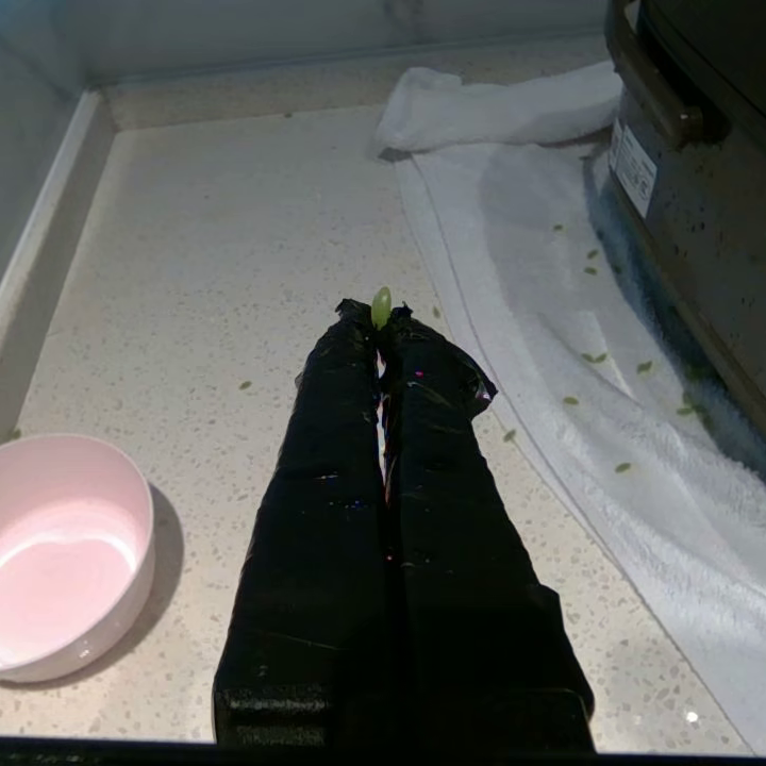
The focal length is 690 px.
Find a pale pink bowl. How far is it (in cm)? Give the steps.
Pixel: (22, 565)
Opposite edges: (21, 439), (21, 681)
Apparent span = 681 - 439 = 242 px
Actual span ≈ 11.7 cm
Depth = focal length * actual span / apparent span = 690 * 11.7 / 242 = 33.4 cm
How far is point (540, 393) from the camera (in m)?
0.384
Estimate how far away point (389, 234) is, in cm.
49.1
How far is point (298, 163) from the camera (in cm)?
55.9
